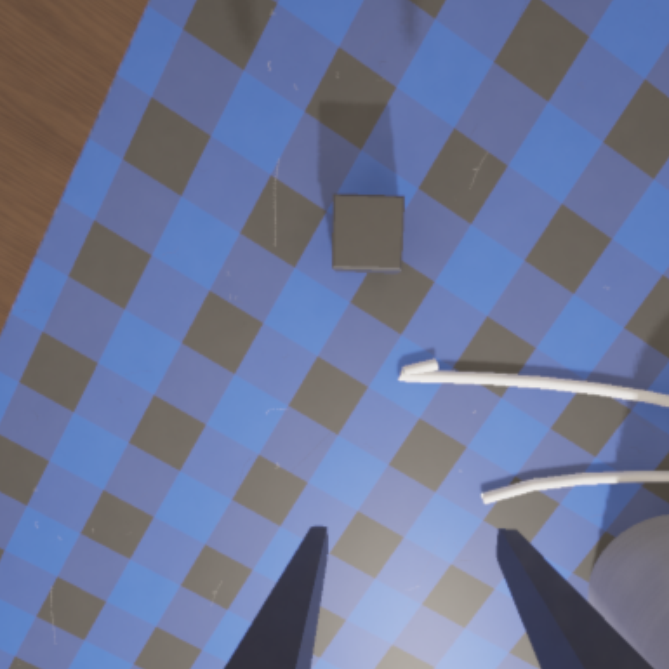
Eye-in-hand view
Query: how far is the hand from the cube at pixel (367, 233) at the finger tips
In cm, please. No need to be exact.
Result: Roughly 12 cm.
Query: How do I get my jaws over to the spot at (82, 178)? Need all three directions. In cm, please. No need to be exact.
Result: 13 cm to the left, then 11 cm up, then 10 cm forward.
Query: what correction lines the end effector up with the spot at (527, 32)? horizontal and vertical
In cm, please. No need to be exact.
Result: 5 cm to the right, then 16 cm up.
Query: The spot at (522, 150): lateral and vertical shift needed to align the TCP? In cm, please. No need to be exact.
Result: 5 cm to the right, then 12 cm up.
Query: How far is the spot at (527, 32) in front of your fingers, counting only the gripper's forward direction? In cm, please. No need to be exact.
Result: Roughly 11 cm.
